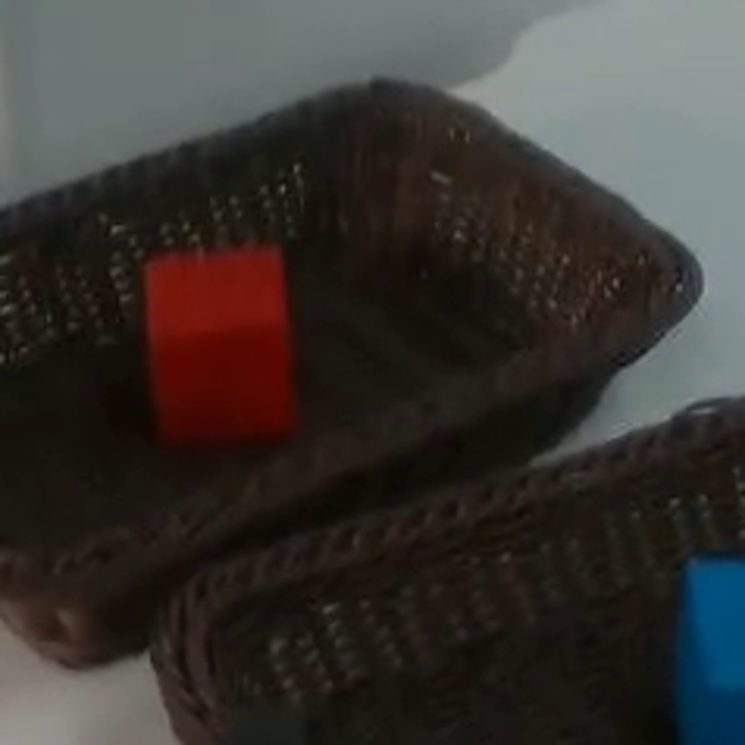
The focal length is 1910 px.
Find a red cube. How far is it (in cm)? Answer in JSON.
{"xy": [217, 311], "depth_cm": 65.9}
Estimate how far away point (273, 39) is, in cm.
88.2
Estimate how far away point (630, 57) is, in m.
0.933
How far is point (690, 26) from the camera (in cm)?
95.7
